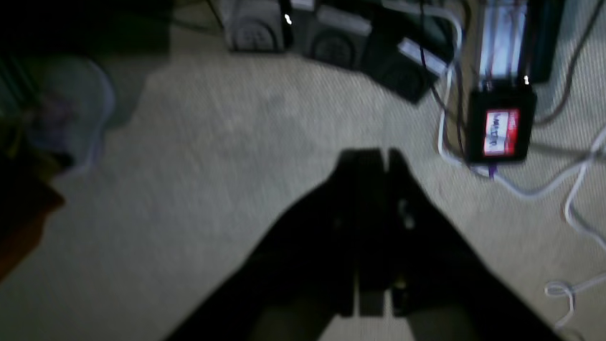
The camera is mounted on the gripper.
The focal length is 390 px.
the spot at <199, 74> distance from viewpoint = 48.5 cm
the spot at <550, 215> observed depth = 51.5 cm
the spot at <550, 215> → the spot at <199, 74> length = 50.7 cm
depth reading for the spot at <574, 120> = 45.0 cm
depth at the spot at <577, 113> = 44.5 cm
